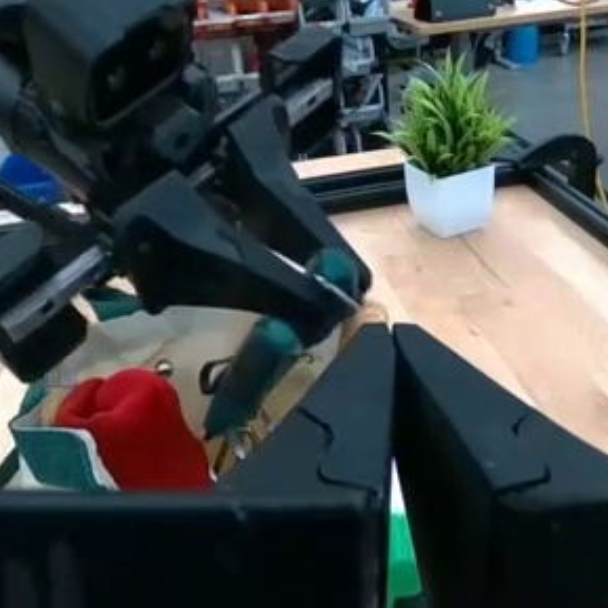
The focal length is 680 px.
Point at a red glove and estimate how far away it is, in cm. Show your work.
Location: (120, 407)
Edges: (108, 470), (178, 400)
Apparent span = √((178 − 108)² + (470 − 400)²) = 99 px
True span ≈ 4.1 cm
Distance = focal length × true span / apparent span = 680 × 4.1 / 99 = 28.2 cm
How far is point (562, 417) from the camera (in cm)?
43.7
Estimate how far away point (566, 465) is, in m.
0.062
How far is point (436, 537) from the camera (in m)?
0.076
